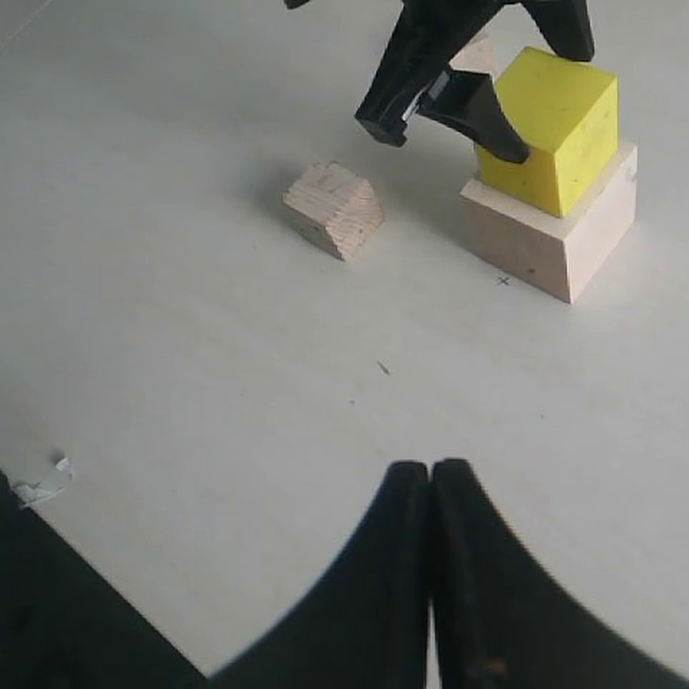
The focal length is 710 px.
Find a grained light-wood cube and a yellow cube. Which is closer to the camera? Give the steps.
Grained light-wood cube: pixel (553, 251), depth ~ 43.8 cm
Yellow cube: pixel (559, 101), depth ~ 38.8 cm
Compare the depths: 38.8 < 43.8
Closer: yellow cube
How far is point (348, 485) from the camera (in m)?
0.462
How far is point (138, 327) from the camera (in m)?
0.566
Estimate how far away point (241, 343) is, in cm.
53.5
